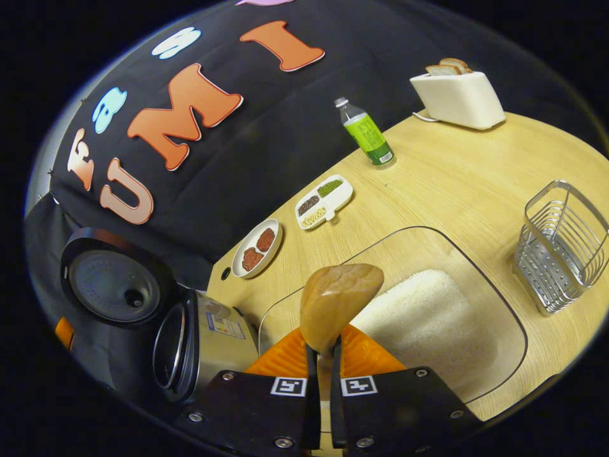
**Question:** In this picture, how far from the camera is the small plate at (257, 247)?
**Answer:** about 23 inches

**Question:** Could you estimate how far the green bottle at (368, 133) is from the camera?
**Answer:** about 15 inches

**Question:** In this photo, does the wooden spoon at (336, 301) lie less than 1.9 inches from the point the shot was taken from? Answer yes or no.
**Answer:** no

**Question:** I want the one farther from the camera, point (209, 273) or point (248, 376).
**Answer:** point (209, 273)

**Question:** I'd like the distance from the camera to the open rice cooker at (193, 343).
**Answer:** about 7 inches

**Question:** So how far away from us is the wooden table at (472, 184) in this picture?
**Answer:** about 9 inches

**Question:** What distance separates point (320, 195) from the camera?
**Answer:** about 21 inches

